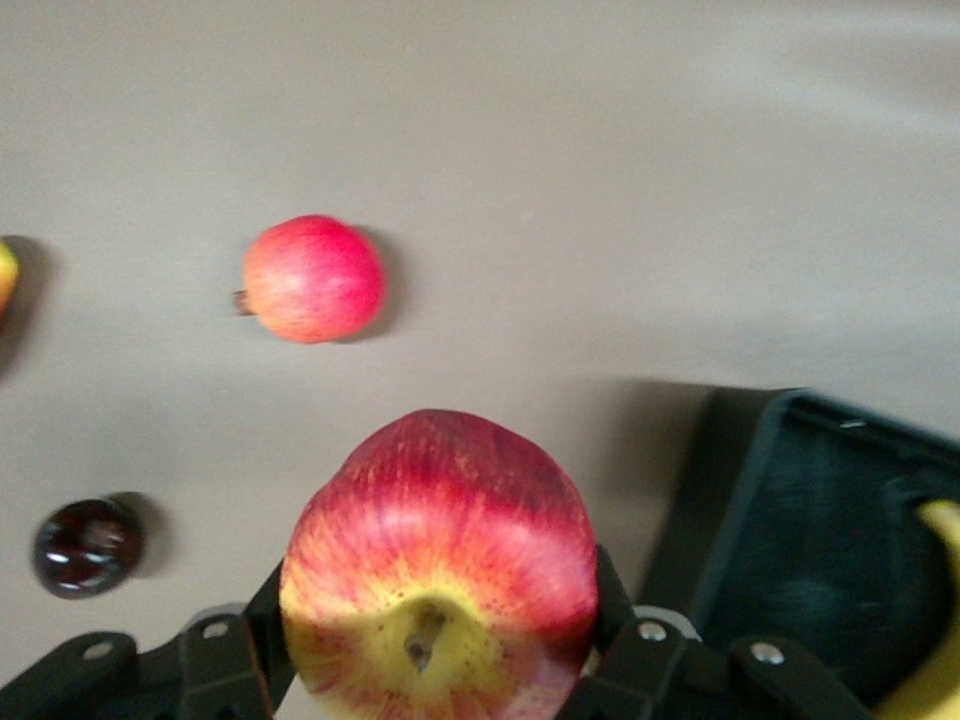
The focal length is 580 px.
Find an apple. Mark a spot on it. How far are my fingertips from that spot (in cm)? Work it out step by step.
Where the fingertips would meet: pixel (448, 586), depth ≈ 16.4 cm
Apple: pixel (438, 578), depth ≈ 10.7 cm
Forward = object depth − fingertip depth = 10.7 − 16.4 = -5.7 cm
Right of the fingertips ≈ 0.2 cm
Down from the fingertips ≈ -2.3 cm
Straight-line distance = √(forward² + right² + down²) = √((-5.7)² + 0.2² + (-2.3)²) = 6.1 cm
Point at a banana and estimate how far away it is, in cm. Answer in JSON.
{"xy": [927, 696], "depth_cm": 37.0}
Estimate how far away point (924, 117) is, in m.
0.365
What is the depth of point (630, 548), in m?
0.391
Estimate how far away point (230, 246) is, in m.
0.378
